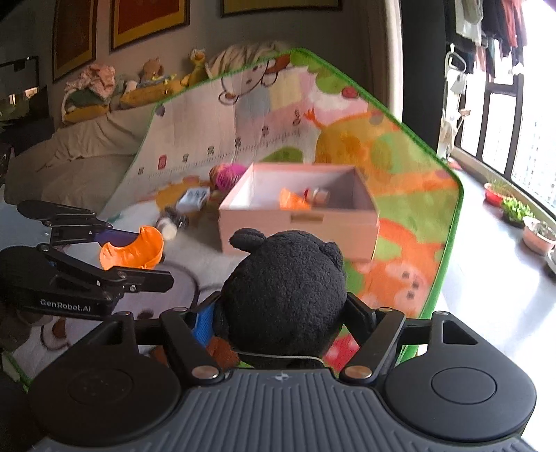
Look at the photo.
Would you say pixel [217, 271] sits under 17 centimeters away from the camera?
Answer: No.
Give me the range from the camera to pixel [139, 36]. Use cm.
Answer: 116.2
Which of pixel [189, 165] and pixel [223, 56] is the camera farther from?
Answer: pixel [223, 56]
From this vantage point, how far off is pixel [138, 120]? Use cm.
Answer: 127.0
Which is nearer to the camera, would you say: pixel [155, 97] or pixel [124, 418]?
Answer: pixel [124, 418]
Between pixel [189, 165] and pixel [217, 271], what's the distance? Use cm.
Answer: 57.9
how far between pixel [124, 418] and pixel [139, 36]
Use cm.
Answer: 201.1
